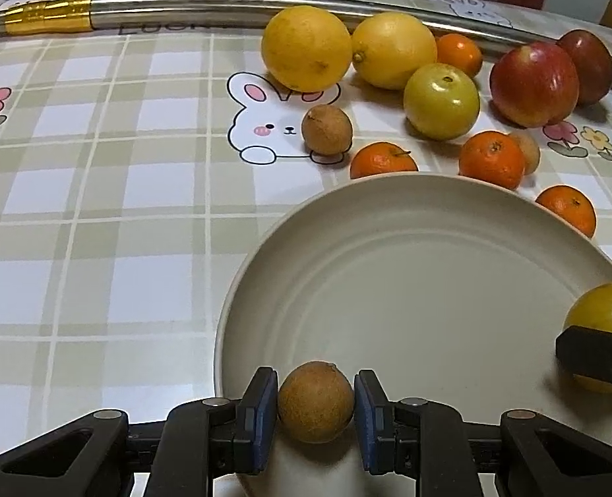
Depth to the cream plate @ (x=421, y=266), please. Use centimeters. 21 cm
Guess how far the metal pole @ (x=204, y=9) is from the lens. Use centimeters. 33 cm
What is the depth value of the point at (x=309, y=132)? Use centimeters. 25 cm
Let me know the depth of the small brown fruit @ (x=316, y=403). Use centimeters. 13 cm
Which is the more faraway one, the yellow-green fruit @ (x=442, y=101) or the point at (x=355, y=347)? the yellow-green fruit @ (x=442, y=101)
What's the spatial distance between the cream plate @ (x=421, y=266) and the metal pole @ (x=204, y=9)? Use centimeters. 25 cm
